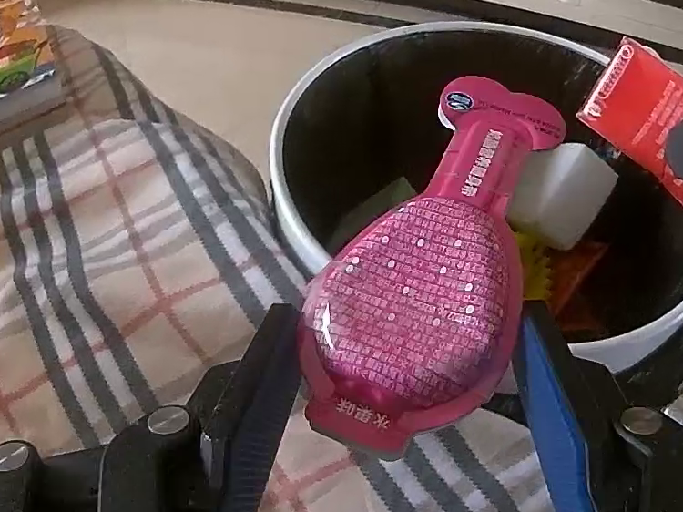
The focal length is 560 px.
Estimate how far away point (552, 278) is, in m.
0.277
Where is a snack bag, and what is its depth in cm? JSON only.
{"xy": [639, 97], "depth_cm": 16.3}
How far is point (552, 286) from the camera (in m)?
0.274
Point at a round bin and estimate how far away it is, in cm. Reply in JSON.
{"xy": [356, 127], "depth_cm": 28.9}
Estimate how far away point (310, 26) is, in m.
1.304
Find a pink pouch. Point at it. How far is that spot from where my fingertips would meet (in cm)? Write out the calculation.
Where the fingertips would meet: at (401, 320), depth ≈ 13.1 cm
Pink pouch: at (412, 320), depth ≈ 10.6 cm
Ahead = object depth − fingertip depth = 10.6 − 13.1 = -2.5 cm
Right of the fingertips ≈ 0.2 cm
Down from the fingertips ≈ -0.7 cm
Straight-line distance = √(ahead² + right² + down²) = √((-2.5)² + 0.2² + (-0.7)²) = 2.6 cm
